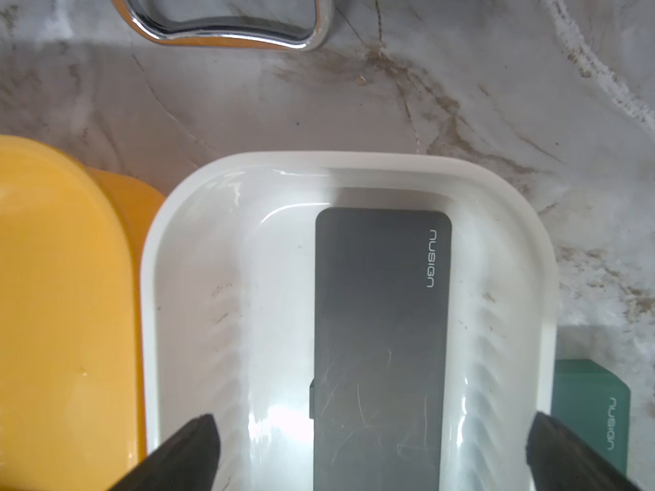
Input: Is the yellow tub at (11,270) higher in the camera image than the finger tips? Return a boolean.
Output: True.
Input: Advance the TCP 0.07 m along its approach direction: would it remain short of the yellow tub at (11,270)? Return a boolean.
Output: True
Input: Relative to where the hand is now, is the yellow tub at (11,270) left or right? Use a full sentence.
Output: Relative to the gripper, the yellow tub at (11,270) is on the left.
